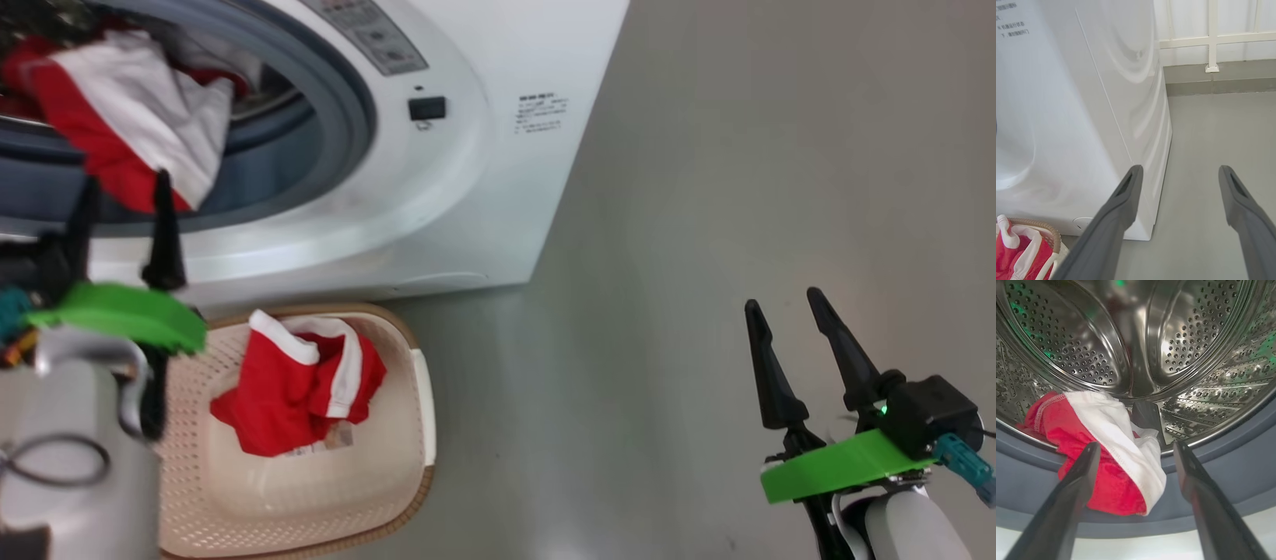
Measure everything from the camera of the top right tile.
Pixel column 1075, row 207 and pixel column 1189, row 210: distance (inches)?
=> It comes to 11 in.
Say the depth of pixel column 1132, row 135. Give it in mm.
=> The camera is 352 mm from pixel column 1132, row 135.
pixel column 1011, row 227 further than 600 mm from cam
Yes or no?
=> no
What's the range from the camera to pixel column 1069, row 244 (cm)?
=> Pixel column 1069, row 244 sits about 50 cm away.
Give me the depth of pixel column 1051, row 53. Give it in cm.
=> Approximately 19 cm.
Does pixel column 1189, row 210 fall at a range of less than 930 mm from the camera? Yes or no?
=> yes
